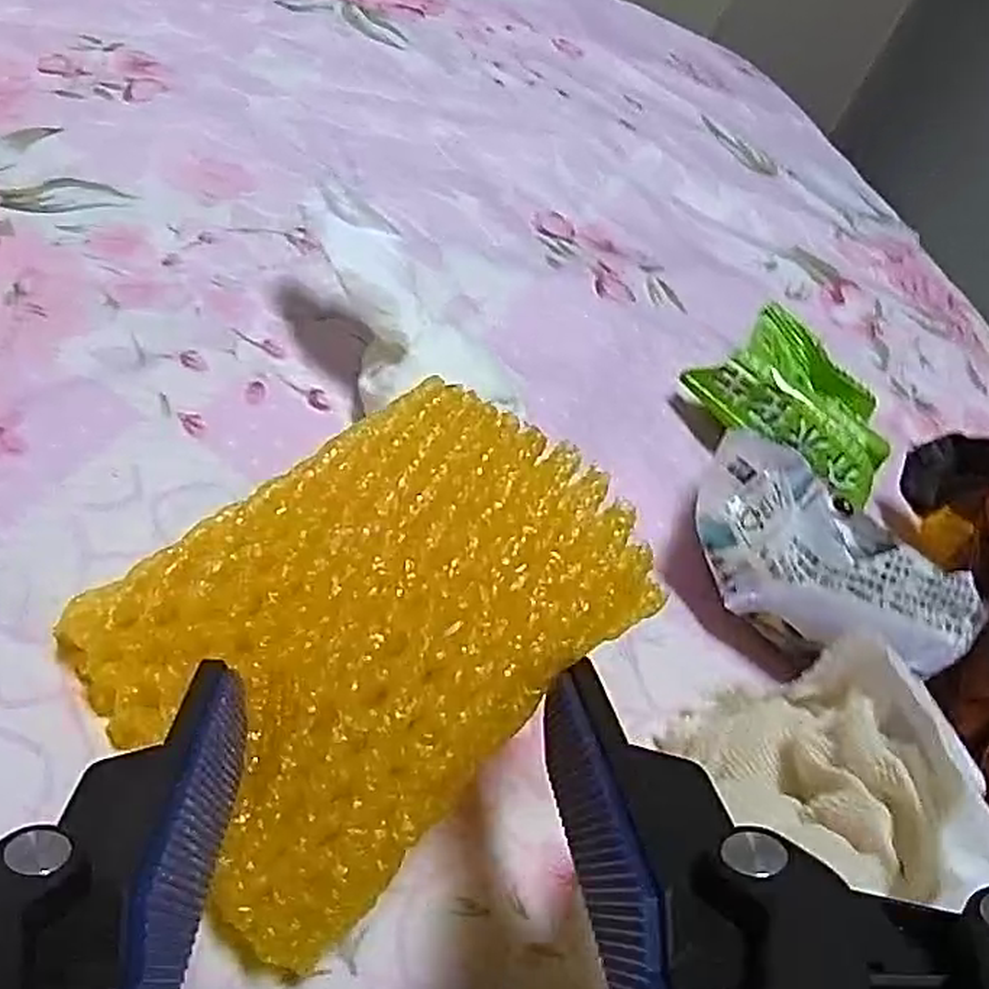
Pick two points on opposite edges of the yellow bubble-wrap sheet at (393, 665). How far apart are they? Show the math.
Actual size ≈ 5.1 cm
Endpoints: (277, 478), (467, 784)
Size in pixels = √((467 − 277)² + (784 − 478)²) = 360 px
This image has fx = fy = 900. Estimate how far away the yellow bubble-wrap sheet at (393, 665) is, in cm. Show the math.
Depth = focal length × actual size / size in pixels = 900 × 5.1 / 360 = 12.8 cm
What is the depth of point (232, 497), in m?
0.17
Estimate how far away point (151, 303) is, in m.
0.19
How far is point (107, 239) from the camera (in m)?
0.20
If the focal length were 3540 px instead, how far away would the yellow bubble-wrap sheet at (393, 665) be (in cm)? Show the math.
Depth = focal length × actual size / size in pixels = 3540 × 5.1 / 360 = 50.1 cm
